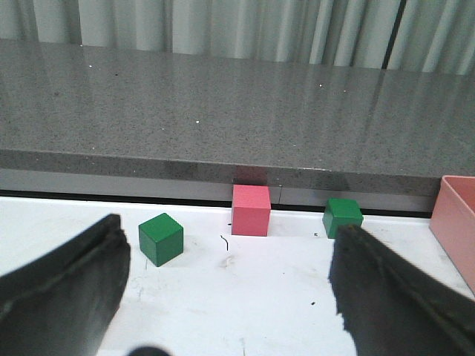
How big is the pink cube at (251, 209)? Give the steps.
Physical span ≈ 8.2 cm
Opposite edges: (250, 235), (252, 185)
Apparent span = √((252 − 250)² + (235 − 185)²) = 50 px
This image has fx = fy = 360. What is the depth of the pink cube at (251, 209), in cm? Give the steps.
Distance = focal length × physical span / apparent span = 360 × 8.2 / 50 = 59.0 cm
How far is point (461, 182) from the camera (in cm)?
60.9
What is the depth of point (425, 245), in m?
0.608
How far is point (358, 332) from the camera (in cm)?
9.7
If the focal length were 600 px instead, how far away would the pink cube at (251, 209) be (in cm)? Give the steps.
Distance = focal length × physical span / apparent span = 600 × 8.2 / 50 = 98.4 cm
